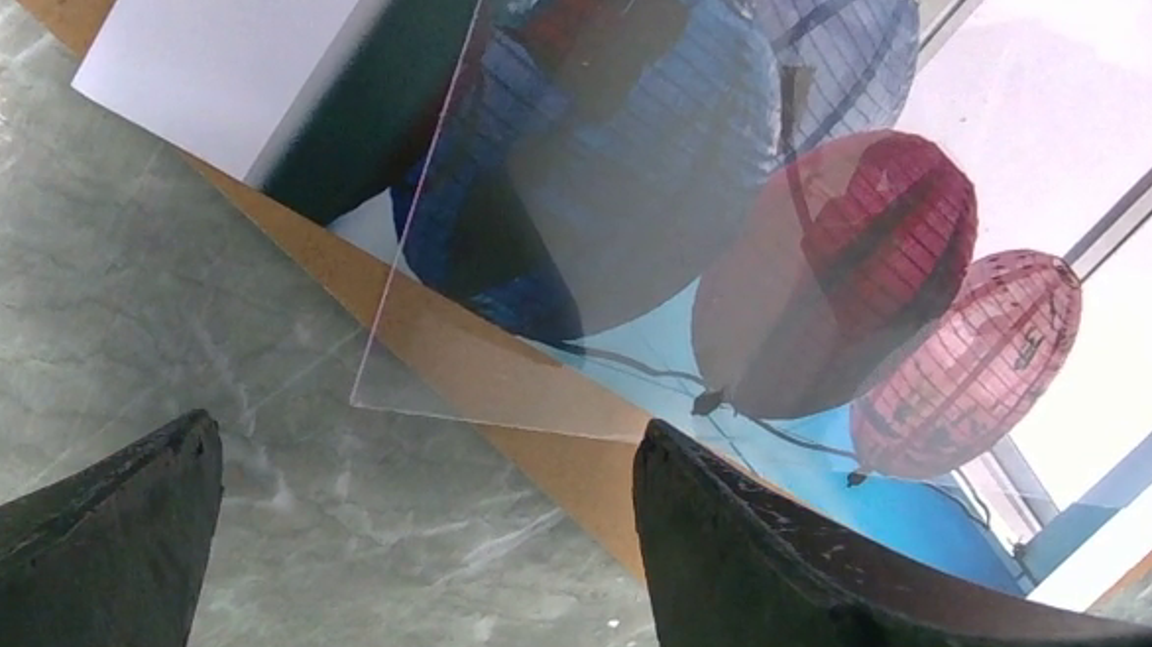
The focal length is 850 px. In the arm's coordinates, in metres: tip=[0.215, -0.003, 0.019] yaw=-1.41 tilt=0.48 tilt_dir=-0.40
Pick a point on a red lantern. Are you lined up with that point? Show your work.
Red lantern: pixel (952, 400)
Spot straight below the gripper: (411, 393)
Gap right in the picture ~ 0.125 m
Gap up in the picture ~ -0.017 m
Picture right, in the arm's axes = (cos(yaw), sin(yaw)) = (cos(-1.41), sin(-1.41)) = (0.160, -0.987)
Picture up, in the arm's axes = (-sin(yaw), cos(yaw)) = (0.987, 0.160)
Move = gap right * picture right + gap up * picture up = 0.125 * (0.160, -0.987) + (-0.017) * (0.987, 0.160) = (0.003, -0.126) m
Target = tip + move = (0.215, -0.003) + (0.003, -0.126) = (0.218, -0.129) m
Distance to move = sqrt(0.003**2 + (-0.126)**2) = 0.126 m
Lined up (within 0.02 m)? 0.126 >= 0.02, so no
